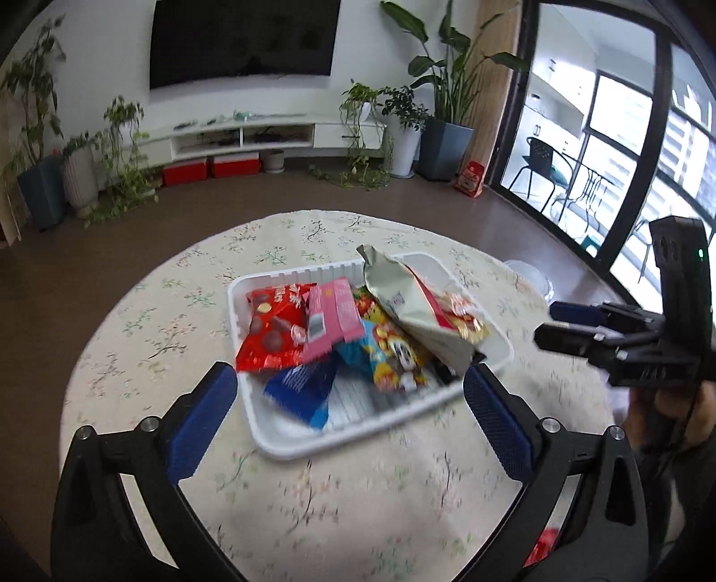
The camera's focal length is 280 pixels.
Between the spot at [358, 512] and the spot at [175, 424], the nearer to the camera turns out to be the spot at [175, 424].
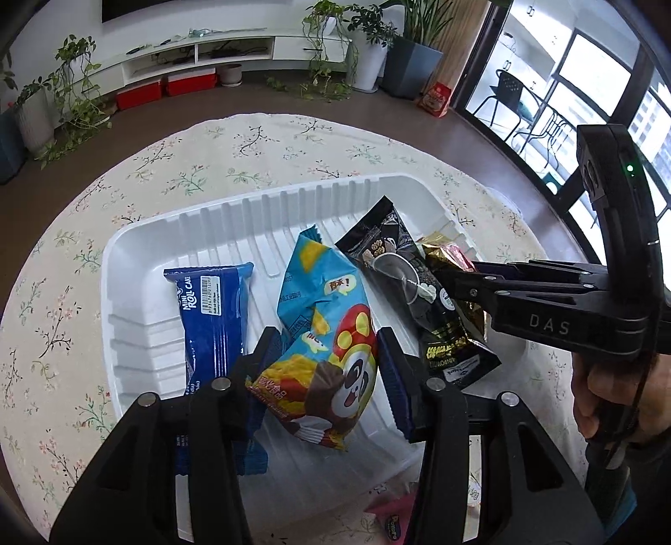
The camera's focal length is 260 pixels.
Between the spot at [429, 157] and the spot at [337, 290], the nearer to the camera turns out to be the spot at [337, 290].
